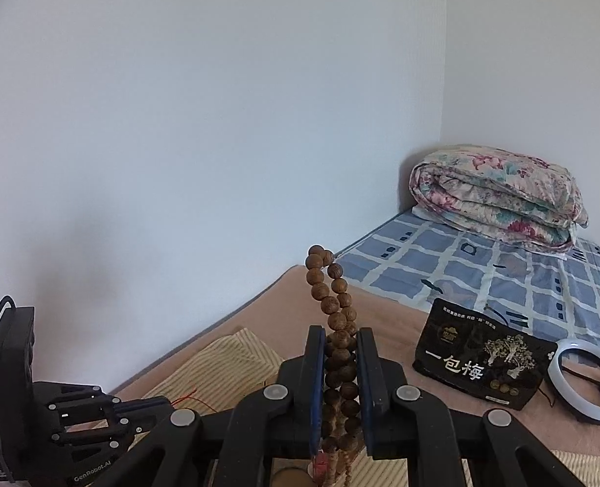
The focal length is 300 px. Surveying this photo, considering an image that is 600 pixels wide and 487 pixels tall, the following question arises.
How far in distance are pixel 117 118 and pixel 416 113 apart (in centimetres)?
113.5

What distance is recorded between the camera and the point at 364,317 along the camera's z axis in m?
0.631

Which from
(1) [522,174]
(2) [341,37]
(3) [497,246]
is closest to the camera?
(2) [341,37]

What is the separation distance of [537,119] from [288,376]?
1.621 meters

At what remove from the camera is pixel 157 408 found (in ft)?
0.657

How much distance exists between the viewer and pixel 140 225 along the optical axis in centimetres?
44.9

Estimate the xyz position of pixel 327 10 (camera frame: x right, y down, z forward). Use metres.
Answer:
(0.047, -0.578, 0.577)

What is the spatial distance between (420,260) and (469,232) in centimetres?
35.9

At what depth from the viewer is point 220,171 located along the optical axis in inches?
21.37

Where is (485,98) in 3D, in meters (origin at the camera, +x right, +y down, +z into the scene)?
(0.908, -0.754, 1.182)

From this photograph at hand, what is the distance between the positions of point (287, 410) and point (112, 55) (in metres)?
0.482

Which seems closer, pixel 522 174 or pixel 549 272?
pixel 549 272

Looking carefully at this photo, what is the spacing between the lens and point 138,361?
0.498 m

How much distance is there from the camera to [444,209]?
108.7cm

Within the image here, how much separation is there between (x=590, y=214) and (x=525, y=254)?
2.125 feet

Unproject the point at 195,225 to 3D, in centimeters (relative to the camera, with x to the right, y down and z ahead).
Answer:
(-19.4, -3.5, 53.6)

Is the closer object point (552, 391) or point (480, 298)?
point (552, 391)

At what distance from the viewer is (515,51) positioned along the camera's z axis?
3.165 ft

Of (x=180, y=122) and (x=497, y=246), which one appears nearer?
(x=180, y=122)

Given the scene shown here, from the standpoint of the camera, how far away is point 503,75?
3.497 ft

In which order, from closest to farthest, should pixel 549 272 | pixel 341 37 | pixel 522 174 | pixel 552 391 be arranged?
pixel 552 391 < pixel 341 37 < pixel 549 272 < pixel 522 174

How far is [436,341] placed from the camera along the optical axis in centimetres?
45.4

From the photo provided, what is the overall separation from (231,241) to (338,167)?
38.6 centimetres
